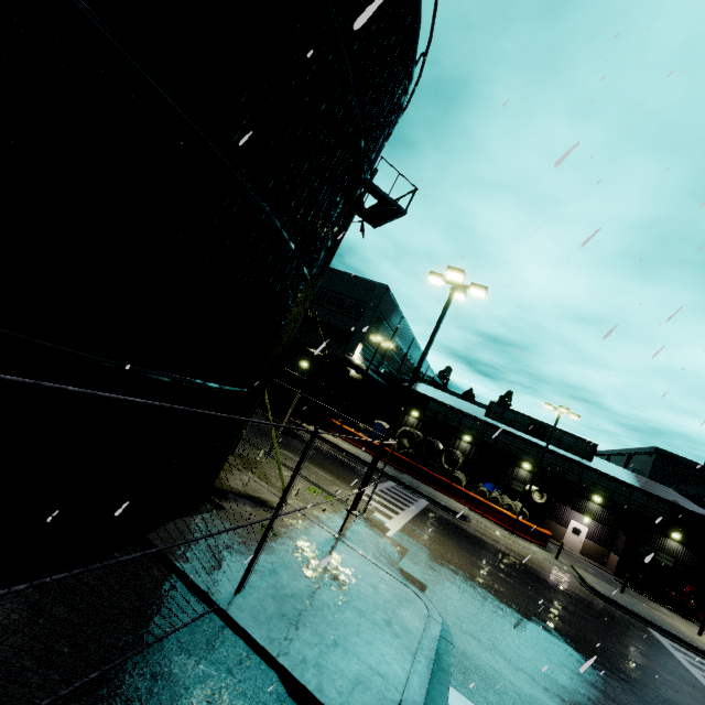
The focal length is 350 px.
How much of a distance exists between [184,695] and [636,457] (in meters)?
69.5

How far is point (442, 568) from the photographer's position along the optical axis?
40.7ft

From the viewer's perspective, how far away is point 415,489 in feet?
79.6

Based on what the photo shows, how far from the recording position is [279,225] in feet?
20.7

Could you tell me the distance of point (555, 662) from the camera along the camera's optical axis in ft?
31.2

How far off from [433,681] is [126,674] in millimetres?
5207

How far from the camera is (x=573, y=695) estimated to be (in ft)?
27.2

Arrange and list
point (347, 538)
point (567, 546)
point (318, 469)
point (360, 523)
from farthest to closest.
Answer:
point (567, 546), point (318, 469), point (360, 523), point (347, 538)

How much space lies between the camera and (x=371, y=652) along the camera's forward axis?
601 centimetres

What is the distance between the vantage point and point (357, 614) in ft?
22.6

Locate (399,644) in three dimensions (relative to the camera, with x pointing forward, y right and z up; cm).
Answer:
(658, 87, -546)

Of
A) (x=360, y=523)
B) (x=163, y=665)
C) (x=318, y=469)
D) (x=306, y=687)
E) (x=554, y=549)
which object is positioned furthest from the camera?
(x=554, y=549)

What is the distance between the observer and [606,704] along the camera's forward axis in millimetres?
8625

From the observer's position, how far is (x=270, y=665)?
495 centimetres

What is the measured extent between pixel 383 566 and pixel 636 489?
33.3 meters

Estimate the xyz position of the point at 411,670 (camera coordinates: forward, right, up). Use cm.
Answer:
(602, 101, -542)

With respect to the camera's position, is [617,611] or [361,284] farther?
[361,284]

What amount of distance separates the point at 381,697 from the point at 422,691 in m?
0.93

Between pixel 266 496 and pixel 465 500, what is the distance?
2175 cm

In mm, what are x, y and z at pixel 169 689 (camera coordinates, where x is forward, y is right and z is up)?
(4031, -2098, -3849)

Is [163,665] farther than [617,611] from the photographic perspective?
No

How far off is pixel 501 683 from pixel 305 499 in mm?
7247

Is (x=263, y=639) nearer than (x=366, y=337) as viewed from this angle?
Yes
